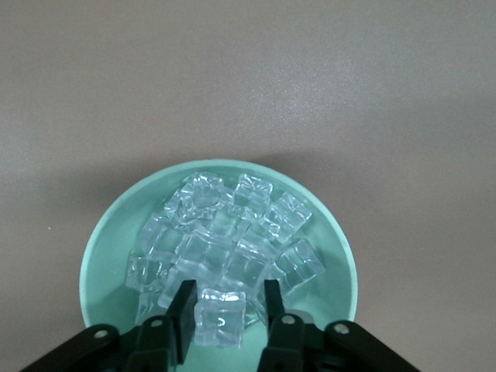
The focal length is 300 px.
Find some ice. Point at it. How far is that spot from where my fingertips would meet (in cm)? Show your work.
Where the fingertips would meet: pixel (230, 296), depth ~ 16.4 cm
Ice: pixel (219, 310), depth ~ 15.5 cm
Ahead = object depth - fingertip depth = 15.5 - 16.4 = -0.9 cm
Right of the fingertips ~ -0.5 cm
Down from the fingertips ~ 0.4 cm
Total distance = sqrt(ahead**2 + right**2 + down**2) = sqrt((-0.9)**2 + (-0.5)**2 + 0.4**2) = 1.1 cm
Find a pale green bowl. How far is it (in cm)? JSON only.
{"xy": [109, 302], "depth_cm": 15.8}
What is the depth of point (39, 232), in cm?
19.5
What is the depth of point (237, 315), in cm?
15.5
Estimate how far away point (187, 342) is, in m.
0.136
